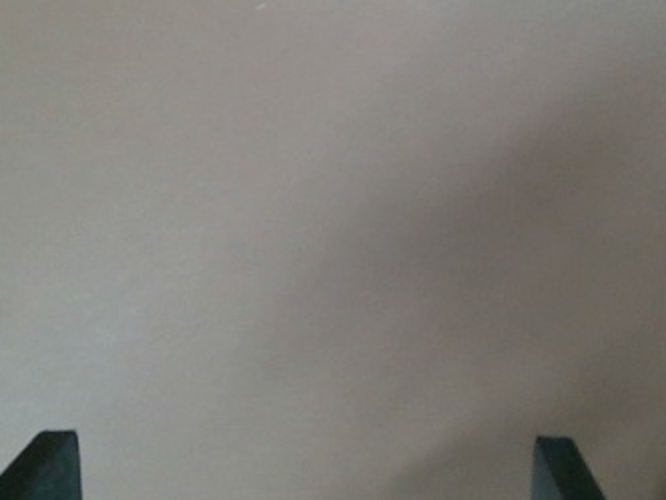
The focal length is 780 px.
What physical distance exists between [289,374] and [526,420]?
0.464 ft

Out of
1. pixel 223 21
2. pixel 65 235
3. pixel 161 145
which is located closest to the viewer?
pixel 223 21

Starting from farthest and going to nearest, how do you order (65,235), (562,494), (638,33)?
(65,235) → (638,33) → (562,494)

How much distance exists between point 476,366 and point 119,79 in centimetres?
25.8

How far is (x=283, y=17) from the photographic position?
0.394m

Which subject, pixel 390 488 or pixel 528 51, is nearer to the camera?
pixel 528 51

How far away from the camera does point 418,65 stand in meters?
0.386

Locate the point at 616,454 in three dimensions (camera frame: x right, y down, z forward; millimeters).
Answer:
(161, 115, 445)

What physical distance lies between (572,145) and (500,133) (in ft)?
0.119

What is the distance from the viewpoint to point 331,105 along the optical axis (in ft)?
1.332

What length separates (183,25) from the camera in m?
0.409

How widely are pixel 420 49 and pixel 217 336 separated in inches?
8.43

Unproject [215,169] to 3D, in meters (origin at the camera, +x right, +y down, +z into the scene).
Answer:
(-0.066, -0.046, 0.438)

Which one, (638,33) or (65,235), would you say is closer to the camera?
(638,33)

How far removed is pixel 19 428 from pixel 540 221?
382 mm

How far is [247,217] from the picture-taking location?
44.5cm

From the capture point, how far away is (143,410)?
0.519 m

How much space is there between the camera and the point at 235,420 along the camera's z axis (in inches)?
19.81

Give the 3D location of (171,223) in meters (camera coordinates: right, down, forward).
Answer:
(-0.094, -0.016, 0.459)

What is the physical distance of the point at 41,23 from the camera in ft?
1.411

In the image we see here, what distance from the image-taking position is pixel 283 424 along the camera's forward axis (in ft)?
1.623

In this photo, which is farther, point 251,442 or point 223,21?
point 251,442

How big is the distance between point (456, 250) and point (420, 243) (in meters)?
0.020
